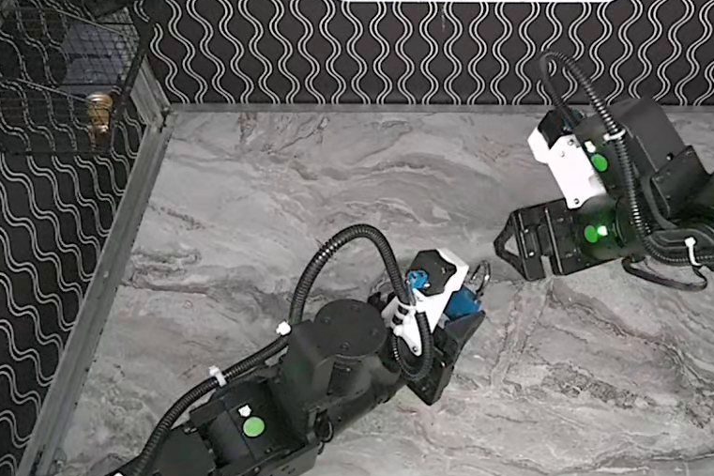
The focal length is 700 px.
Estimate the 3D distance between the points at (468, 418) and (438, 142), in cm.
47.5
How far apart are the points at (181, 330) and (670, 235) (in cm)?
72.1
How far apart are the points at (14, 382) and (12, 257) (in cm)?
15.7
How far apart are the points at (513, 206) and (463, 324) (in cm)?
45.8
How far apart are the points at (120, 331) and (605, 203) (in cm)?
72.2
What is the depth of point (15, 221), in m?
0.872
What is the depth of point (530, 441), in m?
0.872
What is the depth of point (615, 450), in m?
0.863
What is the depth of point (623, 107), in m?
0.545
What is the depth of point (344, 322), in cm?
54.2
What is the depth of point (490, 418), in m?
0.887
